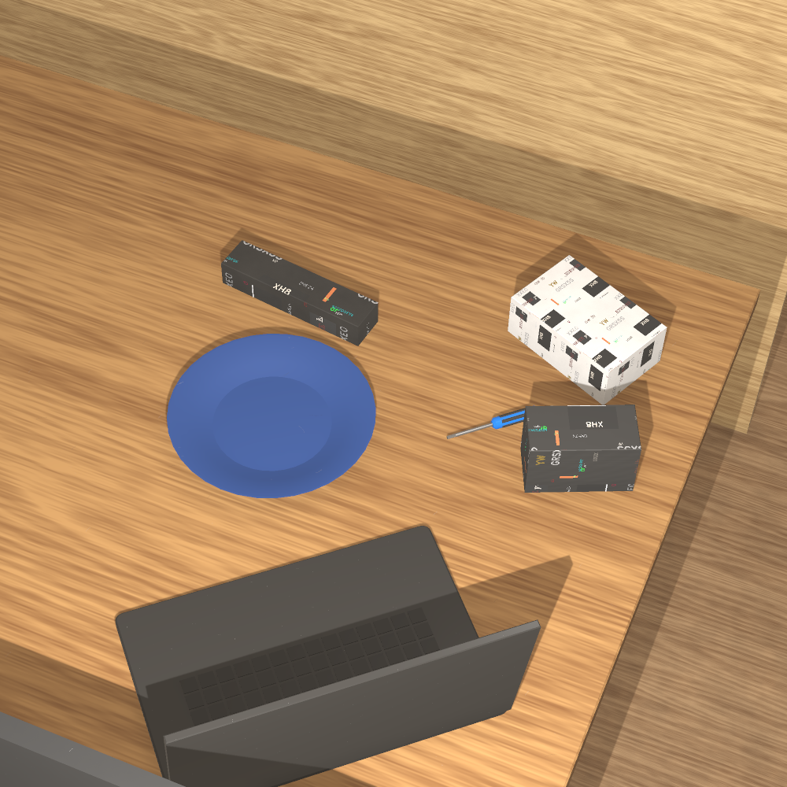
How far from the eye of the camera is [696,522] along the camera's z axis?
9.154 ft

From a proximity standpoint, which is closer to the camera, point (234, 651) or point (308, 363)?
point (234, 651)

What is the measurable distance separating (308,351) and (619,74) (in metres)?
0.674

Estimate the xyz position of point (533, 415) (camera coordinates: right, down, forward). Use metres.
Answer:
(0.153, 0.025, 1.952)

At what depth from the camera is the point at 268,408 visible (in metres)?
2.047

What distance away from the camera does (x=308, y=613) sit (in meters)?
1.869

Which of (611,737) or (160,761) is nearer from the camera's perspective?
(160,761)

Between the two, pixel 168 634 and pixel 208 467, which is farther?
pixel 208 467

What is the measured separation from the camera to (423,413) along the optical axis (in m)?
2.052

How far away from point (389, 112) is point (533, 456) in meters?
0.912

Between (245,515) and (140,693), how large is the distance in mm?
248

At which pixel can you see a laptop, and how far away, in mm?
(311, 648), 1841 mm

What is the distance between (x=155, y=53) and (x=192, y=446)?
1.002 metres

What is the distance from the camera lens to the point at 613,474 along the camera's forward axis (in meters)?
1.961

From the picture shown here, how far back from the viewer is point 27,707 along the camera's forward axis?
180.9 centimetres

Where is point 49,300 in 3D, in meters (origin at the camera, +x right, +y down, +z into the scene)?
(-0.414, -0.112, 2.150)

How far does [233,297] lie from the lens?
2157mm

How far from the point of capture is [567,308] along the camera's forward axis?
207.2 cm
